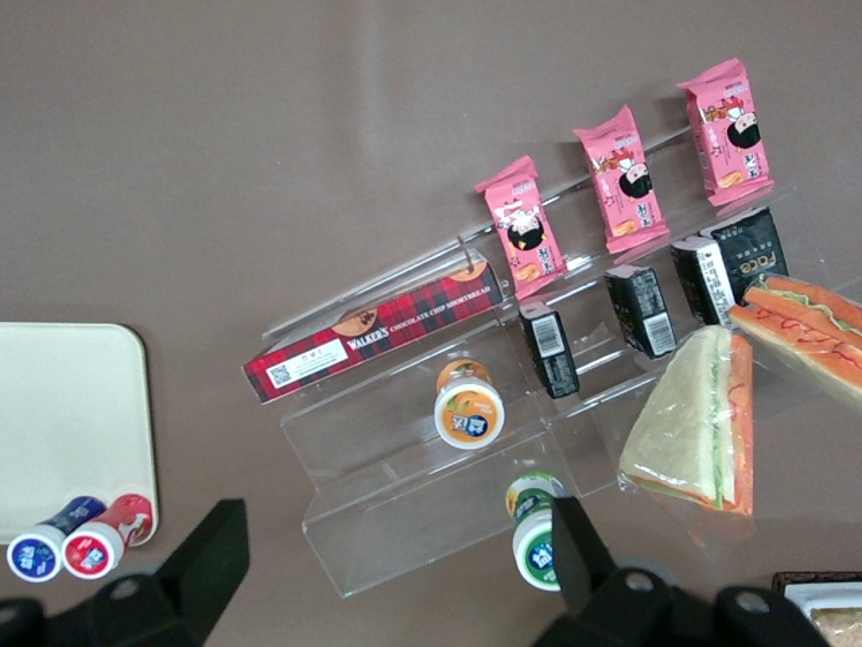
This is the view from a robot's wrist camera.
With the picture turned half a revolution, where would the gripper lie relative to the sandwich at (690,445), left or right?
Right

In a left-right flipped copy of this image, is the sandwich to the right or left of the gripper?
Left

